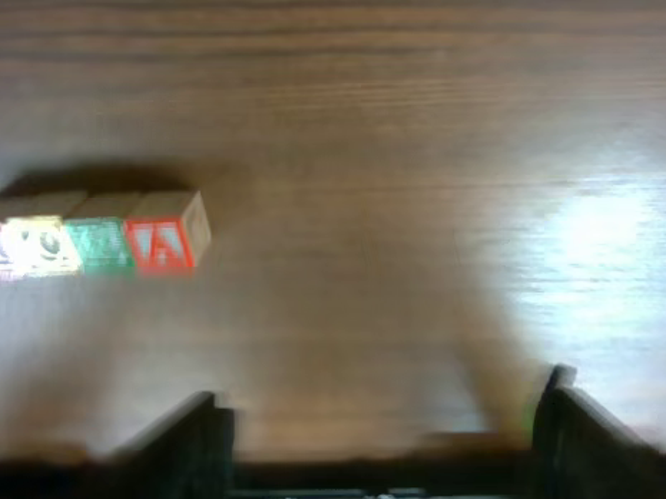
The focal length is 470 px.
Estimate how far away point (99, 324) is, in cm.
29.8
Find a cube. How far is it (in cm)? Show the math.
Position in the image: (168, 234)
Edge pixels: (126, 234), (209, 231)
Span in pixels = √((209 − 126)² + (234 − 231)²) = 83 px
Actual span ≈ 4.1 cm
Distance from the camera = focal length × actual span ÷ span in pixels = 470 × 4.1 ÷ 83 = 23.2 cm
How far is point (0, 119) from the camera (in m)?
0.223
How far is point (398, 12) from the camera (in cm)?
19.3
